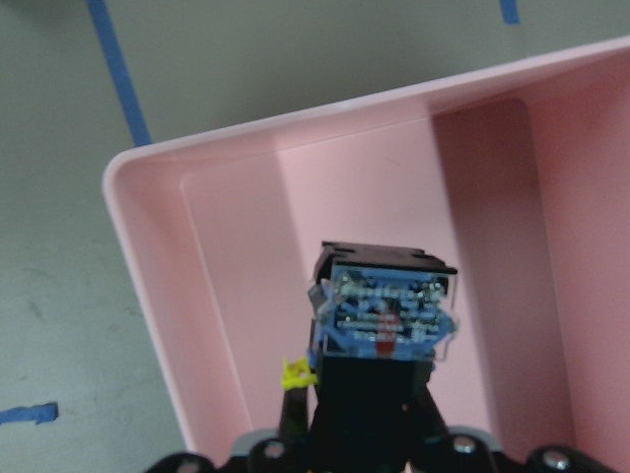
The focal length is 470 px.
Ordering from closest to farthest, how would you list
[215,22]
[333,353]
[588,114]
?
[333,353] → [588,114] → [215,22]

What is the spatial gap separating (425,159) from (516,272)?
0.315 feet

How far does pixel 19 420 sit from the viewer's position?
29.2cm

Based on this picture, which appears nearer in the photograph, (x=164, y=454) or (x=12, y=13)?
(x=12, y=13)

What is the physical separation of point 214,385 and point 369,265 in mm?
163

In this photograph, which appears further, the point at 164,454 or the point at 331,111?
the point at 164,454

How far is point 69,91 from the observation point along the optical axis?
266 millimetres

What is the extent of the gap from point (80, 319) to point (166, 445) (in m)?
0.10

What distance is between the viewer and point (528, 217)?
0.30 m

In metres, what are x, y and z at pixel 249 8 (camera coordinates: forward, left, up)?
(0.267, 0.037, 0.129)

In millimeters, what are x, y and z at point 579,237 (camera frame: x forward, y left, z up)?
(276, -156, 0)

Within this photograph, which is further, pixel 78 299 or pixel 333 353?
pixel 78 299

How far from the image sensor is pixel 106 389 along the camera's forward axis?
0.963 ft

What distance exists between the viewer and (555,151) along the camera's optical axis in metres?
0.28

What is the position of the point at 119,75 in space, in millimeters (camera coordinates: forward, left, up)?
(267, 111, 91)

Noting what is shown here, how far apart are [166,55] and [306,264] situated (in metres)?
0.14

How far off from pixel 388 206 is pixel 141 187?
147mm

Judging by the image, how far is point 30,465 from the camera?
0.30 meters

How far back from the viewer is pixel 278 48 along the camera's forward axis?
0.892ft

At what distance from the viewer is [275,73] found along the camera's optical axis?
0.27 meters

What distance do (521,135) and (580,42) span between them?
0.07 metres

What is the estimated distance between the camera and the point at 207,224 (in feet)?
0.92

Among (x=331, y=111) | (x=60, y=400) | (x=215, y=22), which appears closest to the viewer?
(x=331, y=111)
